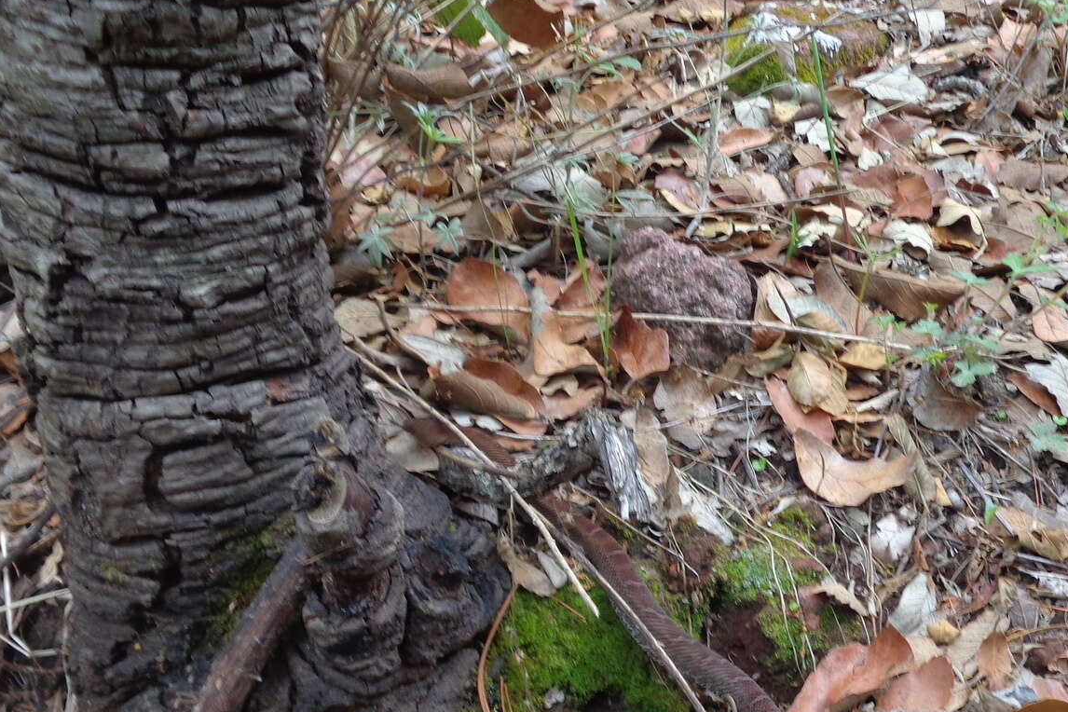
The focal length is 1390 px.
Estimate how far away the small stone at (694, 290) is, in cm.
98.4
